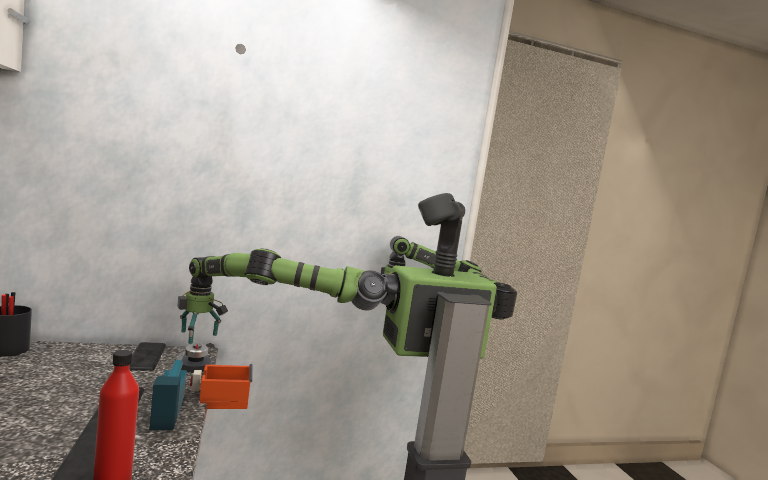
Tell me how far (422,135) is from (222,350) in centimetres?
109.3

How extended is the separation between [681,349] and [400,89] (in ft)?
8.72

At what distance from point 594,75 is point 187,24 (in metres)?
2.05

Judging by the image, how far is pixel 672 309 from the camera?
117.94 inches

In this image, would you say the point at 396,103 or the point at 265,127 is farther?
the point at 396,103

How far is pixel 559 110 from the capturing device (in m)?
2.49

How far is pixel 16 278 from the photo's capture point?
1.49m

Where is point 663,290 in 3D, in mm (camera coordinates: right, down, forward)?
(1773, 320, 2951)

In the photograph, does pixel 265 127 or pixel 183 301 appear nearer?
pixel 183 301

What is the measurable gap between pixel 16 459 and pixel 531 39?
256.9 centimetres

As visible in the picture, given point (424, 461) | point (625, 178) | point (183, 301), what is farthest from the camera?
point (625, 178)

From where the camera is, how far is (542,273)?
8.609 ft

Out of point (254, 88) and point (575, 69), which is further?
point (575, 69)

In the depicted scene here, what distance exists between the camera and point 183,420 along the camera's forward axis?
1.20 meters

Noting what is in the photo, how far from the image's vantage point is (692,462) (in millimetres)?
3180

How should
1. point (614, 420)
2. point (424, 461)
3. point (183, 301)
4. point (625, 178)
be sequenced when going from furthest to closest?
point (614, 420) > point (625, 178) > point (183, 301) > point (424, 461)

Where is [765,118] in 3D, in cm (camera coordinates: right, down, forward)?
(242.0, -77.1, 295.1)

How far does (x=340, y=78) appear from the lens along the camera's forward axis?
1.66 m

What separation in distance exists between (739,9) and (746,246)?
1531mm

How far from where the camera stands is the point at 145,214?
61.58 inches

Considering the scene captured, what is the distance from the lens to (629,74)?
264.0 centimetres

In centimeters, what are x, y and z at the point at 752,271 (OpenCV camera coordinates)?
(243.8, 20.8, 307.8)

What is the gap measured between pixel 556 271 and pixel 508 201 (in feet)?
1.70
